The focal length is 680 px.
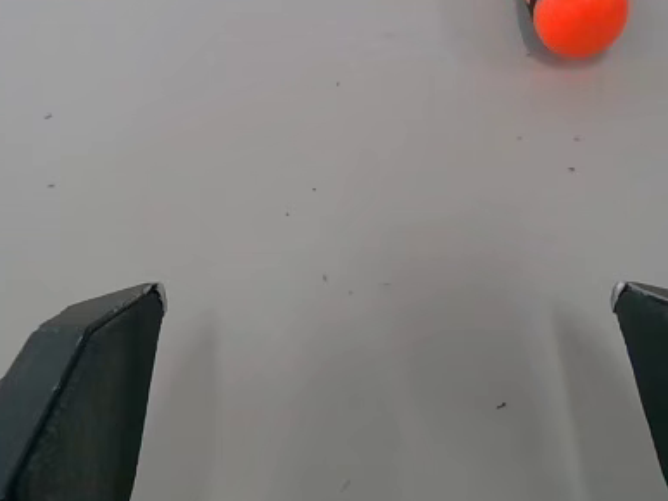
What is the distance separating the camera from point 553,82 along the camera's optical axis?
173mm

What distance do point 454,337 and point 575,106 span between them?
2.77 inches

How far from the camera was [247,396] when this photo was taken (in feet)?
0.442

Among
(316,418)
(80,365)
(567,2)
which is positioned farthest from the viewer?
(567,2)

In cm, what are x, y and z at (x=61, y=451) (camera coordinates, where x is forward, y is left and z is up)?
(6.5, 2.6, -2.0)

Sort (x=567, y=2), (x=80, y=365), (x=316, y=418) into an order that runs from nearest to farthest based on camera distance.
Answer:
(x=80, y=365)
(x=316, y=418)
(x=567, y=2)

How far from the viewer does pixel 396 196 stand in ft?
0.516

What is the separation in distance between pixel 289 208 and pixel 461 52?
0.064 metres

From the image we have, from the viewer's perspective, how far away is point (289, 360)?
13.8cm

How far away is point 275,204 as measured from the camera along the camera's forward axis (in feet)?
0.518

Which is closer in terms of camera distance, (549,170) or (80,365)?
(80,365)

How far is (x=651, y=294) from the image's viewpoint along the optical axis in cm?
9.3

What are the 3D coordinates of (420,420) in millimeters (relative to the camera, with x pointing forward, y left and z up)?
(131, -17, -33)

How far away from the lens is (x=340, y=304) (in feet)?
0.473

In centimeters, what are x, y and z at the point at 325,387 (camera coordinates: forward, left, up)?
(13.5, 0.2, -2.7)

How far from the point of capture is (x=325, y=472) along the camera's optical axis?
12.6cm

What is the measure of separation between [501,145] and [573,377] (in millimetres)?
59

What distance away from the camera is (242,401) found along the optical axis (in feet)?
0.440

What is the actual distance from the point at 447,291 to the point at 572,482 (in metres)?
0.045

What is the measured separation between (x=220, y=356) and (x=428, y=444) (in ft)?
0.149

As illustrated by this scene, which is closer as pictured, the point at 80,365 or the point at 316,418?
the point at 80,365

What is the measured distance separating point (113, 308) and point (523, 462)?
81 millimetres
